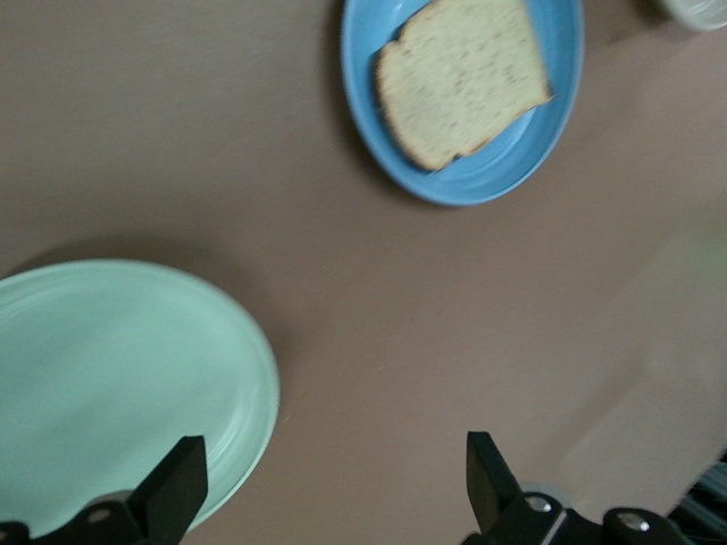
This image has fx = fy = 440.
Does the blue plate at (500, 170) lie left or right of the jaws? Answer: Right, as far as I can tell.
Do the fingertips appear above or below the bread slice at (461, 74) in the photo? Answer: The fingertips appear below the bread slice at (461, 74) in the photo.
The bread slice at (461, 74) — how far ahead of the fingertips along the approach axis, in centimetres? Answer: The bread slice at (461, 74): 15.8 cm.
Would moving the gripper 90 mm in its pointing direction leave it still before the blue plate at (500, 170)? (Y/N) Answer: Y
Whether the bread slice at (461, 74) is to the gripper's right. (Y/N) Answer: Y
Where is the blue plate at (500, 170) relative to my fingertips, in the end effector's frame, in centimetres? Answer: The hand-frame displacement from the fingertips to the blue plate at (500, 170) is 11.5 cm to the right, 13.0 cm up and 19.4 cm forward.
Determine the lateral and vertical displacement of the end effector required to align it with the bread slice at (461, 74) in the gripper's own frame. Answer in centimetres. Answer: Move the gripper 7.6 cm to the right and 19.1 cm up.
